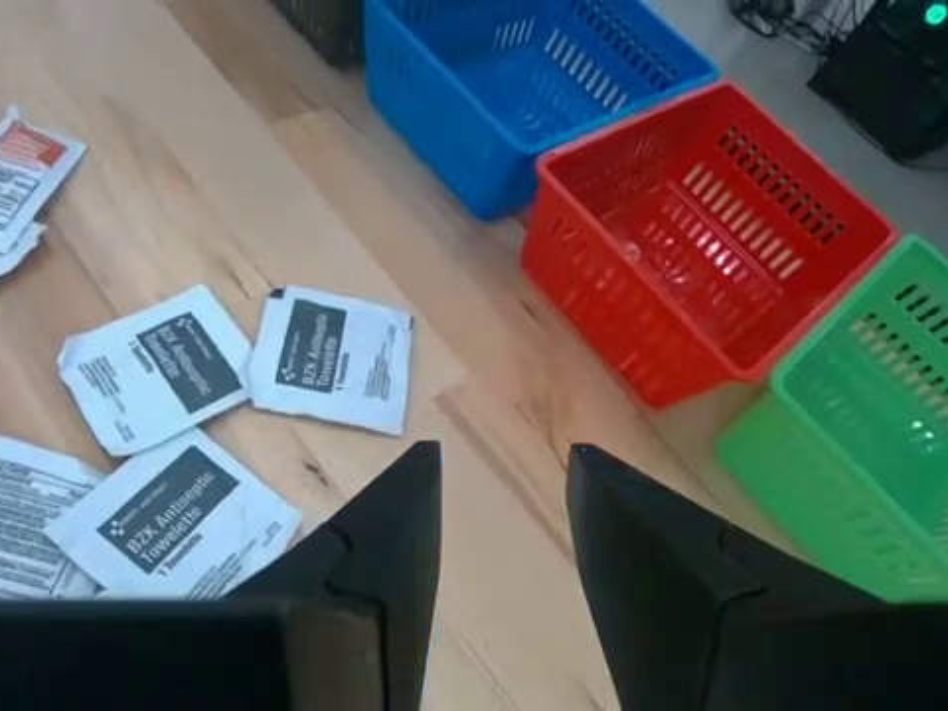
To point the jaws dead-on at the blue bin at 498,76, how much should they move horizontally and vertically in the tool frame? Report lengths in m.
0.02 right, 0.08 up
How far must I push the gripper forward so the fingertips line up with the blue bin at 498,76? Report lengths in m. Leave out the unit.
0.29
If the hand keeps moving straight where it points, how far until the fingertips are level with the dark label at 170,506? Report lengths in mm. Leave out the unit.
67
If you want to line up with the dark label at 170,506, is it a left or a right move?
left
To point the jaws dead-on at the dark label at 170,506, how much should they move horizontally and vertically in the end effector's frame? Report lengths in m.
0.09 left, 0.05 down
